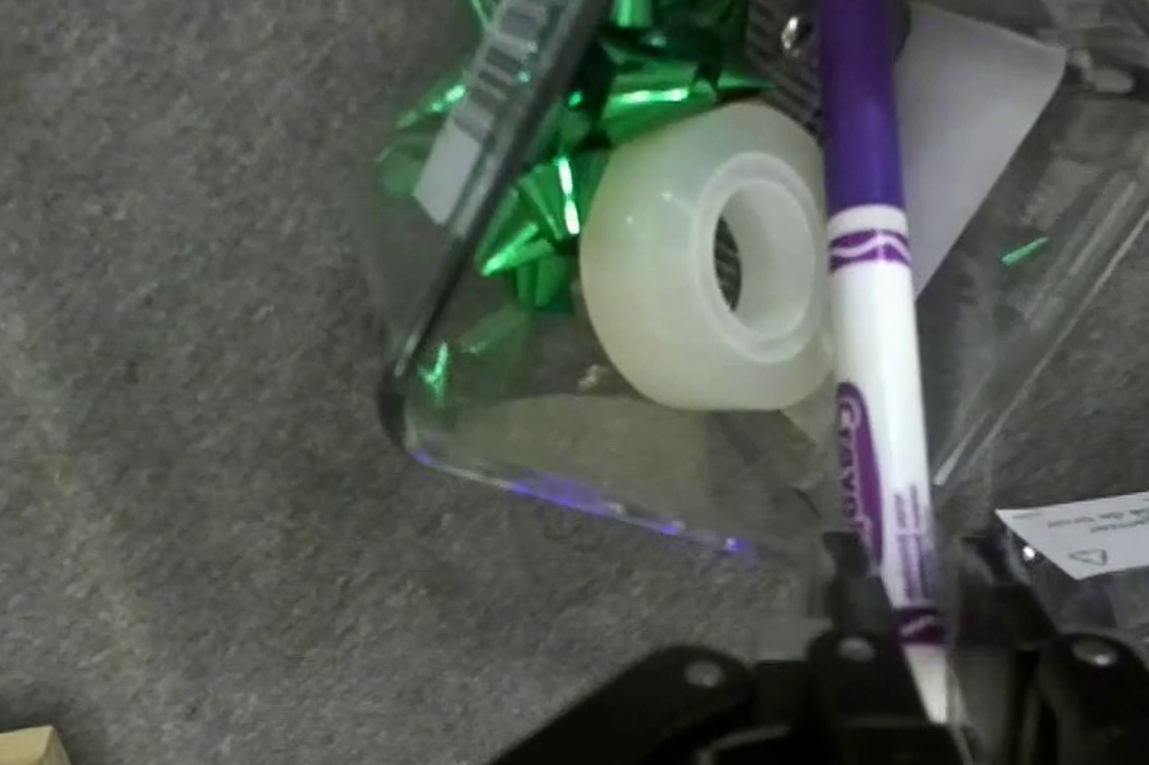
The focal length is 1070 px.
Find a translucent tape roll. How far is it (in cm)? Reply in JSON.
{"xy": [708, 353], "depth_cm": 19.3}
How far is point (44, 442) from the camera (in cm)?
22.1
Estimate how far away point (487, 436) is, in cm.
23.8
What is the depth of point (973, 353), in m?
0.249
